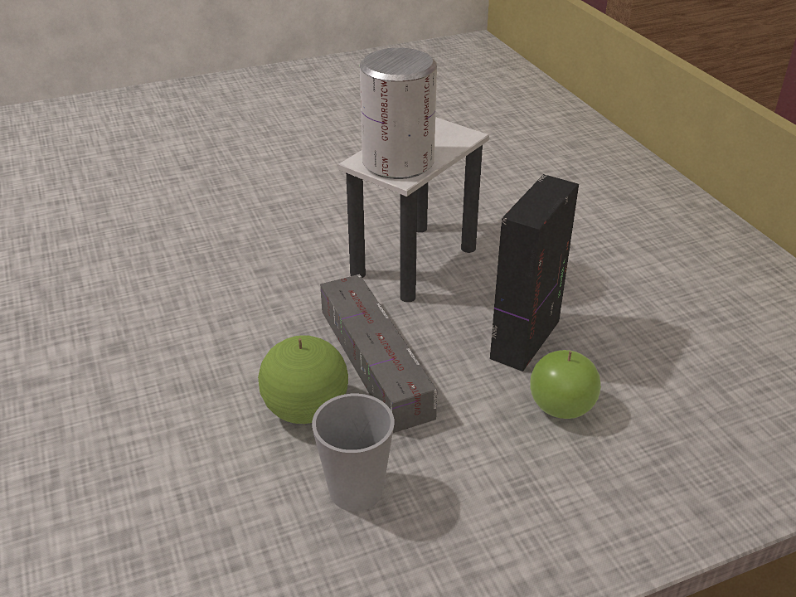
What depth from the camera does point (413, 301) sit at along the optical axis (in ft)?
3.12

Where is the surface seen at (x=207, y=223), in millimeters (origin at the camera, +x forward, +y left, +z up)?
(1076, 235, 93)

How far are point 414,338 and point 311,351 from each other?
160mm

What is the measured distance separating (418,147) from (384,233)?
22.1 centimetres

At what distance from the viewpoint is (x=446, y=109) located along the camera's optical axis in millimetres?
1332

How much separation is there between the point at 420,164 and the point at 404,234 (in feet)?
0.25

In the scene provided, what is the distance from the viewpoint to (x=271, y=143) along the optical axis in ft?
4.08

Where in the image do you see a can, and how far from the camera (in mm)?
(398,112), 823 mm

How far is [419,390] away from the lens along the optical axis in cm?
78.3

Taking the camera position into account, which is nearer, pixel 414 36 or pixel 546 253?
pixel 546 253

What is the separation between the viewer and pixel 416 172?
86.8cm

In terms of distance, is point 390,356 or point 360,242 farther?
point 360,242

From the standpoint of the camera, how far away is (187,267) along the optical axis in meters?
1.00

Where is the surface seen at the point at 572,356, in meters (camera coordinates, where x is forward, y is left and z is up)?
(0.790, -0.159, -0.053)

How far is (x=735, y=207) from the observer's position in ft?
3.60

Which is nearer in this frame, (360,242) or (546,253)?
(546,253)

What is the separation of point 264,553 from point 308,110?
80.3 cm

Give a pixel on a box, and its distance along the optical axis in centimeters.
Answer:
(378, 351), 82.5 centimeters

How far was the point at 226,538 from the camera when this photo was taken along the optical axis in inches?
27.71
